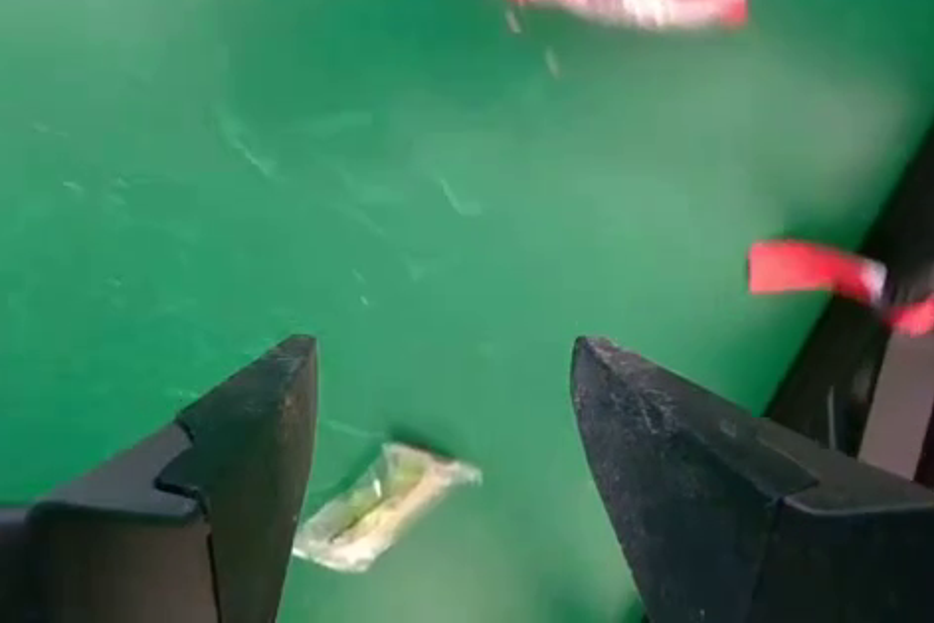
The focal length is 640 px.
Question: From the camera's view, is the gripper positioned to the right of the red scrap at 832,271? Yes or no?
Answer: no

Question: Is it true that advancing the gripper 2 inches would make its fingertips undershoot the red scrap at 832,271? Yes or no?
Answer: yes

